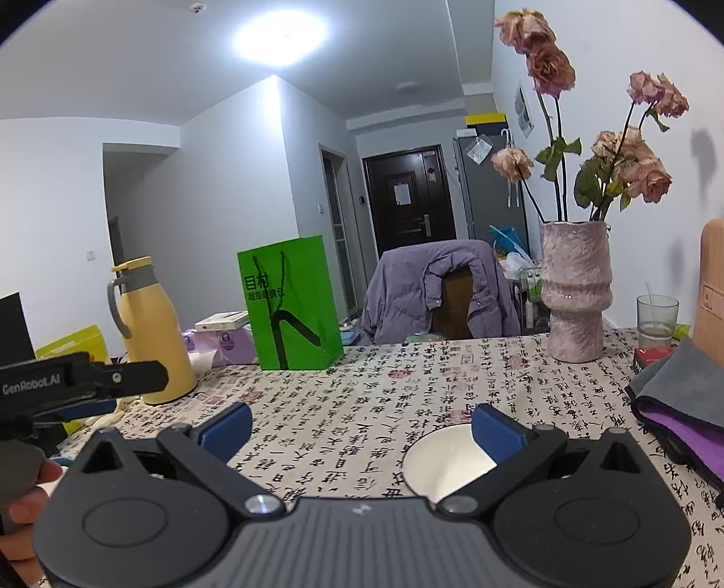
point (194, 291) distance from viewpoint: 3.5 m
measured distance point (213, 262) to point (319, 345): 3.1 m
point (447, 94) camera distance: 3.6 m
